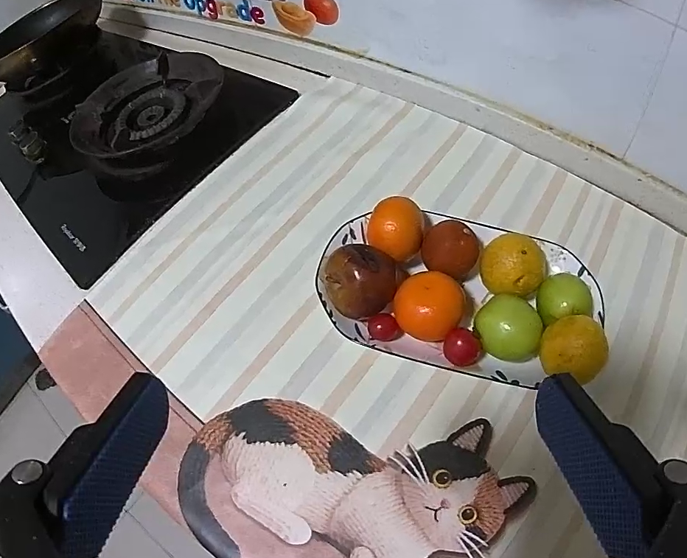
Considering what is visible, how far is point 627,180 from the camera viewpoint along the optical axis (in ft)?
1.492

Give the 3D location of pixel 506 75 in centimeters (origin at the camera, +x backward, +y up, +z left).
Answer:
(-47.2, 23.8, -19.4)

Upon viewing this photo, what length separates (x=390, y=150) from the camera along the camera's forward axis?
546 millimetres

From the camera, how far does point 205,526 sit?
34.1 cm

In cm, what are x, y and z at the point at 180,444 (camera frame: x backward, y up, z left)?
(-38.0, -15.5, 14.9)

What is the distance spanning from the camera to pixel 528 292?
381mm

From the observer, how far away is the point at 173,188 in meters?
0.542

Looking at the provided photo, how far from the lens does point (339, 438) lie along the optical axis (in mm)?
376

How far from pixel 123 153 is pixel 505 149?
0.488 m

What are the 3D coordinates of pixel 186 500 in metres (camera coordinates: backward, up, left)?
(-0.353, -0.199, 0.139)

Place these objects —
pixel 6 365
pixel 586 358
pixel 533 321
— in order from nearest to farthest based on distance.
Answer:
pixel 586 358
pixel 533 321
pixel 6 365

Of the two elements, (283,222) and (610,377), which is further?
(283,222)

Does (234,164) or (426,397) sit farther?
(234,164)

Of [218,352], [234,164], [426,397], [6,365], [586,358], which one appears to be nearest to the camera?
[586,358]

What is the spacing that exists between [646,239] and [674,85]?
186 mm

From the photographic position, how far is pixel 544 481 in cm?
33.5

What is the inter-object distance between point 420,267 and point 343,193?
13.7 cm

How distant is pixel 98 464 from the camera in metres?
0.079

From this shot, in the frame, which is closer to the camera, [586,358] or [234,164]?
[586,358]

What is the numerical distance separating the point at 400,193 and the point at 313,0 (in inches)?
12.48

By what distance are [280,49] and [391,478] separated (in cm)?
63.0

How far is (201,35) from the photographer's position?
746 mm

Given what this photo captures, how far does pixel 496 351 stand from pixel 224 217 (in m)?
0.334
